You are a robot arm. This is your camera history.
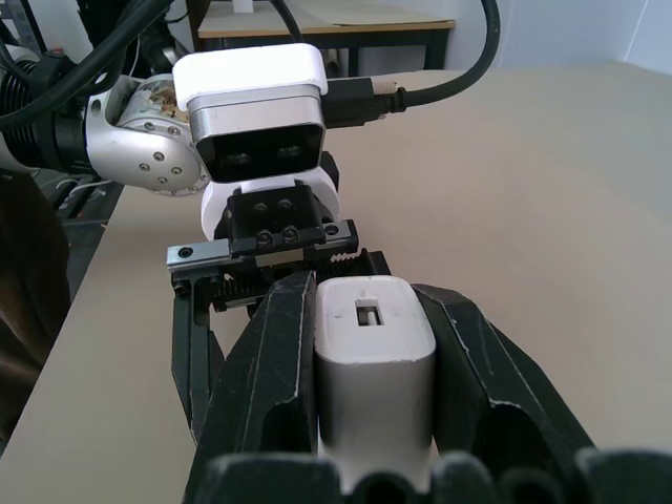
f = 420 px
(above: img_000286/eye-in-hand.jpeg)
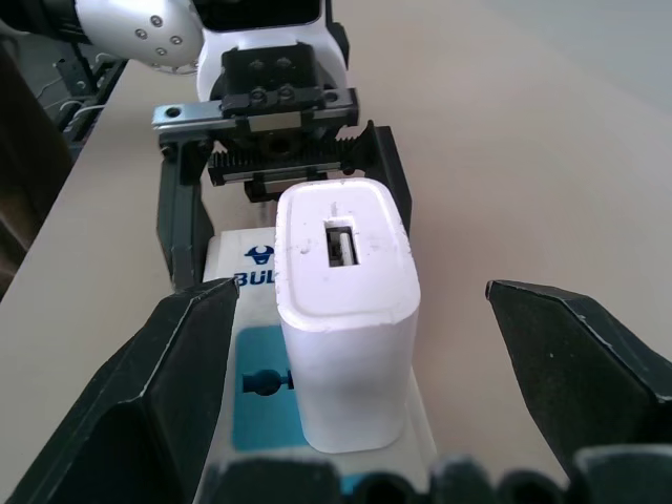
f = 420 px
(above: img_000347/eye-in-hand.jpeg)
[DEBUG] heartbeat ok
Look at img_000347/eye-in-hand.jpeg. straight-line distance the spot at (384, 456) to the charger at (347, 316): 3.8 centimeters
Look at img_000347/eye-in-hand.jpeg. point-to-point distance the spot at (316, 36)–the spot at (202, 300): 12.7 centimeters
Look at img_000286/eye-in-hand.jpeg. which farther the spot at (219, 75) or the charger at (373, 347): the spot at (219, 75)
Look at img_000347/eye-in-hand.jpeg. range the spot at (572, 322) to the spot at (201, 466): 6.9 centimeters
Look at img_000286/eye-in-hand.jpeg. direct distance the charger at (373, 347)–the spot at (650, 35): 88.8 centimeters
